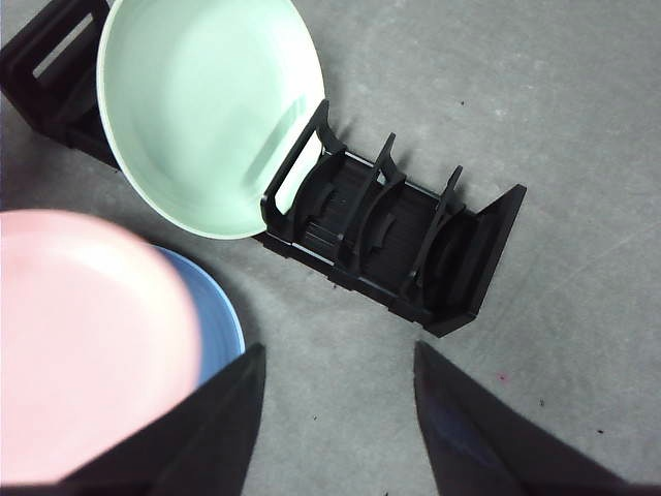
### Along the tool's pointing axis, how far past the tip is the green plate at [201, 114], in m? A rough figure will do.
0.26

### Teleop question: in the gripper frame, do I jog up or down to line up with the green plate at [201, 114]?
up

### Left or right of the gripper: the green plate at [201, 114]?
left

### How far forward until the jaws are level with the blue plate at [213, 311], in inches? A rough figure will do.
8

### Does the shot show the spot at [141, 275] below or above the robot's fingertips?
above

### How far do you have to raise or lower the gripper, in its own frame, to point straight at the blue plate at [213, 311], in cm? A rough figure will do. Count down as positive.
11

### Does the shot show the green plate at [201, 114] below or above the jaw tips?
above

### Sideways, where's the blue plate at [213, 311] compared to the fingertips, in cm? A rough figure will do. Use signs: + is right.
-10

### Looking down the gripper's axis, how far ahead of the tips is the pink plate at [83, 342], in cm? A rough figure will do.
15

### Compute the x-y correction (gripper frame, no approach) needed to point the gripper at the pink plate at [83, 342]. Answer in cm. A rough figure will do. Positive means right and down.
[-16, 9]

